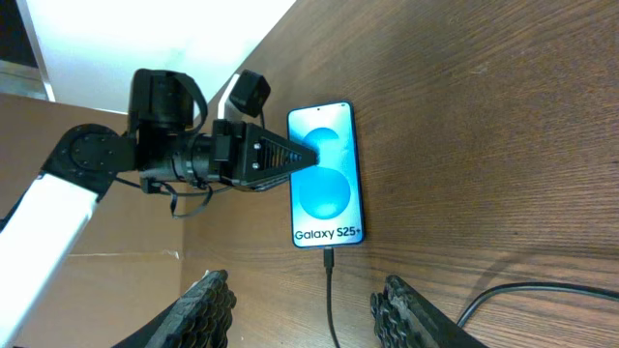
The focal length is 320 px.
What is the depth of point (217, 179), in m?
0.317
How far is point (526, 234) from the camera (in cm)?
20.2
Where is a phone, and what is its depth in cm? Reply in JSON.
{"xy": [325, 185], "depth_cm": 34.3}
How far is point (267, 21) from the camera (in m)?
0.564
